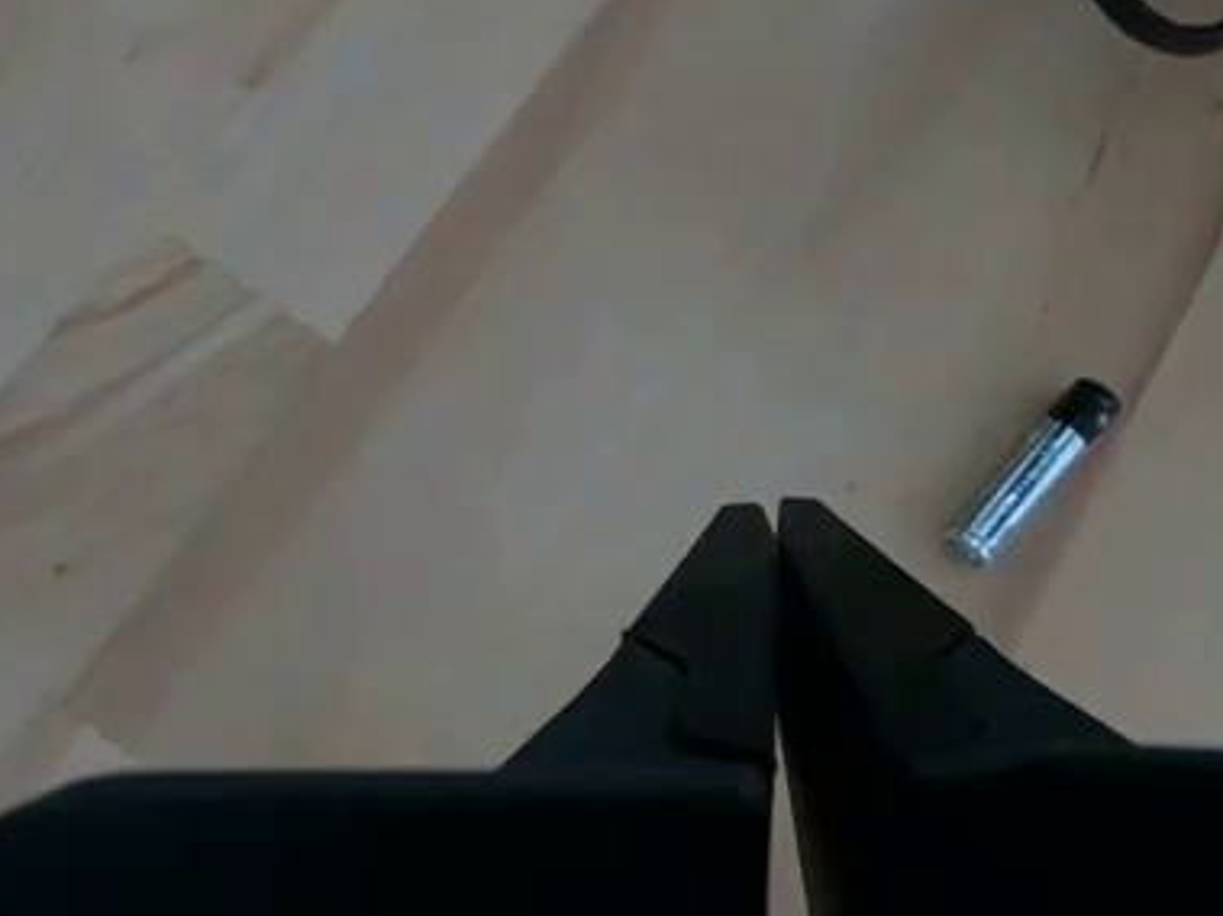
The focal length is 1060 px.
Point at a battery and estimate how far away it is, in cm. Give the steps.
Position in the image: (1082, 411)
Edges: (959, 559), (1103, 389)
Span in pixels = √((1103 − 959)² + (559 − 389)²) = 223 px
Physical span ≈ 4.4 cm
Depth = focal length × physical span / span in pixels = 1060 × 4.4 / 223 = 20.9 cm
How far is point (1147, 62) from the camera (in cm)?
23.4
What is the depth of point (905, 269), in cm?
21.6
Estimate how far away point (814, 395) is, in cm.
20.8
